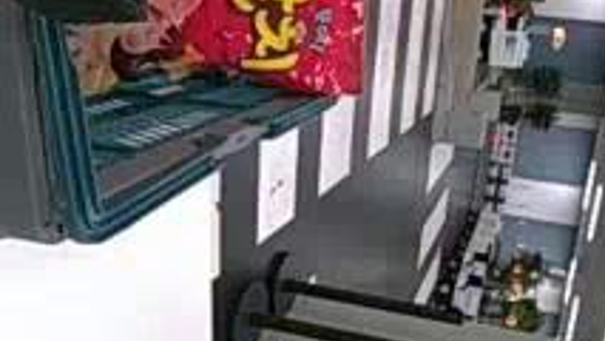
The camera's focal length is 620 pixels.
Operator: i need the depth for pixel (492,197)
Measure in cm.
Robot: 1380.7 cm.
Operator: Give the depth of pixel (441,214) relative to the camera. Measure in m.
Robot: 8.364 m.
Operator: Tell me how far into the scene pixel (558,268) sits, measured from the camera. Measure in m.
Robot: 13.034 m.
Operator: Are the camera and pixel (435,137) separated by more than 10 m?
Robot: No.
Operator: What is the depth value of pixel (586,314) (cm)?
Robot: 1040.6 cm.
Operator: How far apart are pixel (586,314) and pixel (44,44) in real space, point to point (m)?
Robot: 11.731 m.
